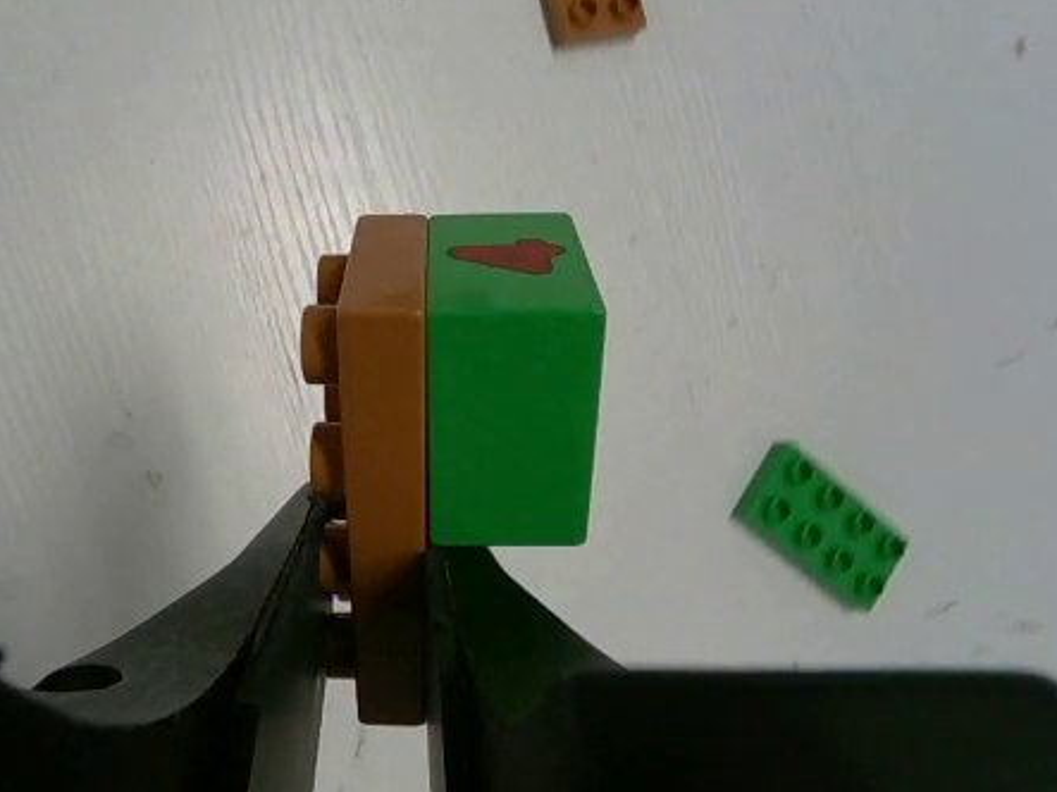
(1) Estimate the actual length of the orange-brown plate at (390, 463).
Solution: 68 millimetres
(2) The green brick at (514, 380) and the orange-brown plate at (390, 463): distance?
Solution: 18 millimetres
(3) Estimate the distance between the camera and the orange-brown plate at (390, 463).
Solution: 109 millimetres
